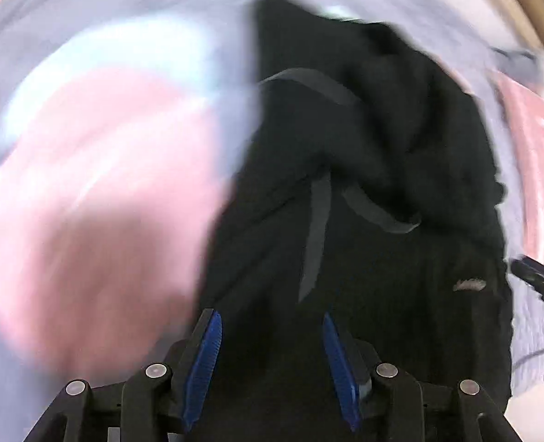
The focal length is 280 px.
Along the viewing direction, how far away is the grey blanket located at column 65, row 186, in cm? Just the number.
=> 13.3
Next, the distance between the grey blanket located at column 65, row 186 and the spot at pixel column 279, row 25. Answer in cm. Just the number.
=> 22.8
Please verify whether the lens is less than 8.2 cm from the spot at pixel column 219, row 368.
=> Nope.
